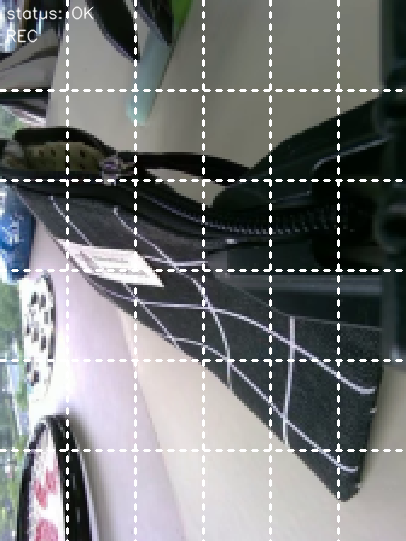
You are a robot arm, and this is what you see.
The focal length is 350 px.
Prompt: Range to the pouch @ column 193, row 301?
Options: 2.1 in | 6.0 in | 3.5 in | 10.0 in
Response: 6.0 in

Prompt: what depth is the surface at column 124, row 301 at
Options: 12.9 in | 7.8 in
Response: 7.8 in

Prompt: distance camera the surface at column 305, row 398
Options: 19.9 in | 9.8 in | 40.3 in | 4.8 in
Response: 4.8 in

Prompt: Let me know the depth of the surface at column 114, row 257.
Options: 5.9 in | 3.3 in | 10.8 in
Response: 5.9 in

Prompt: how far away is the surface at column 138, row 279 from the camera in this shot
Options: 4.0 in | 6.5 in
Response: 6.5 in

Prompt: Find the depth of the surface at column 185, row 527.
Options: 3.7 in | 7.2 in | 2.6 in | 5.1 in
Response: 7.2 in

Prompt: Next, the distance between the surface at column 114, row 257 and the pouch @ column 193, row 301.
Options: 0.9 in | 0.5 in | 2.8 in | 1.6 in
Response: 1.6 in

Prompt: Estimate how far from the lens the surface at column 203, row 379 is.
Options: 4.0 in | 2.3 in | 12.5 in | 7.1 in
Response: 7.1 in

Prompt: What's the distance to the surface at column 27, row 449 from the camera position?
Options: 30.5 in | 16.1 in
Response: 16.1 in

